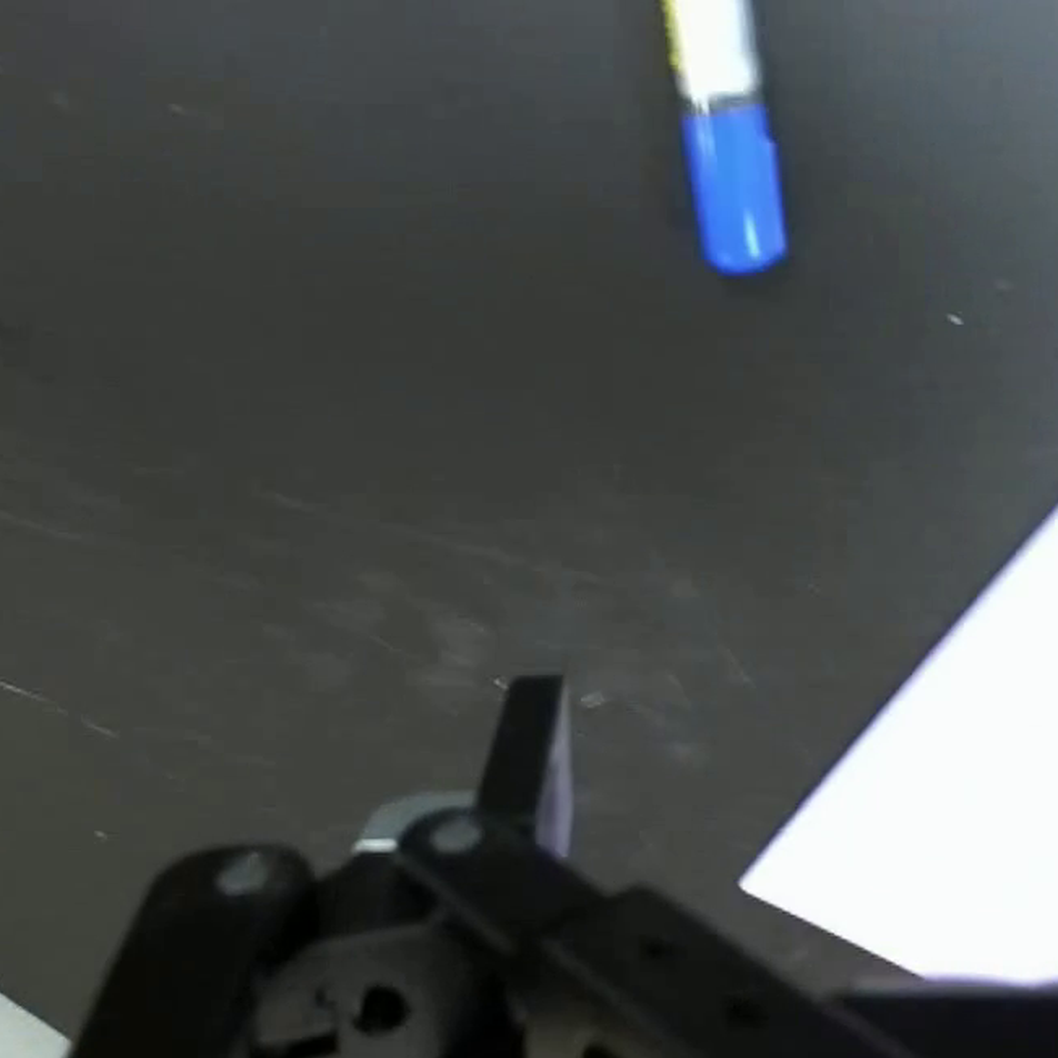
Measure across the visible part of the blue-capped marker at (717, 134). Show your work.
Actual span ≈ 1.8 cm
Endpoints: (683, 140), (767, 126)
Span in pixels = √((767 - 683)² + (140 - 126)²) = 85 px
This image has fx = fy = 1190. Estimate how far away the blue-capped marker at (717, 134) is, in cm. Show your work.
Depth = focal length · actual span / span in pixels = 1190 · 1.8 / 85 = 25.2 cm
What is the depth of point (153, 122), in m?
0.30
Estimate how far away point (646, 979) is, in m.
0.09
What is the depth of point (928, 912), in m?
0.41
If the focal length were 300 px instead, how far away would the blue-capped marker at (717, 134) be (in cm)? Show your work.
Depth = focal length · actual span / span in pixels = 300 · 1.8 / 85 = 6.4 cm
